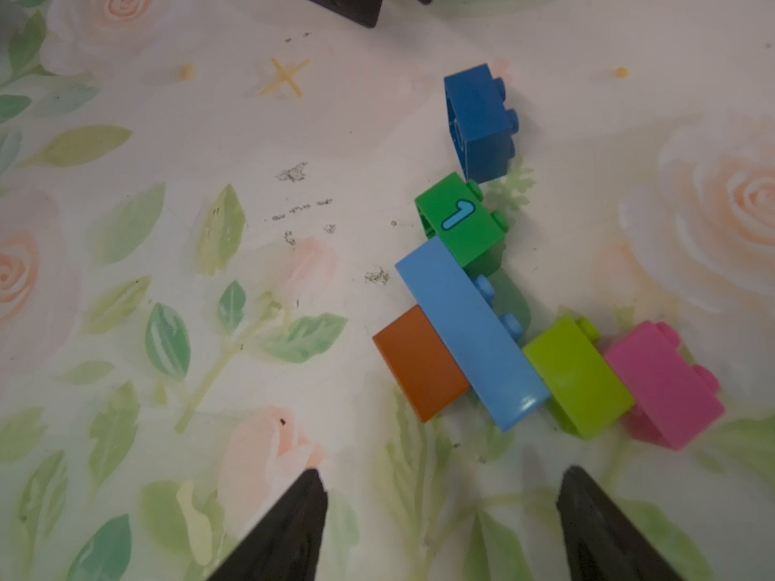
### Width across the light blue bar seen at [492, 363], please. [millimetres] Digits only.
19

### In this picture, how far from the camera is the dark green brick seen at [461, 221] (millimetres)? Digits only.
130

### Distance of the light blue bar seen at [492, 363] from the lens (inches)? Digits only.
4.5

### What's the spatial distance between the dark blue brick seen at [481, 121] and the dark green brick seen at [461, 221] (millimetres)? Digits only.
42

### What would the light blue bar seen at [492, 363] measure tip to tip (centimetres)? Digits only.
6.2

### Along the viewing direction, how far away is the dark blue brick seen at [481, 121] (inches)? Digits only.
5.6

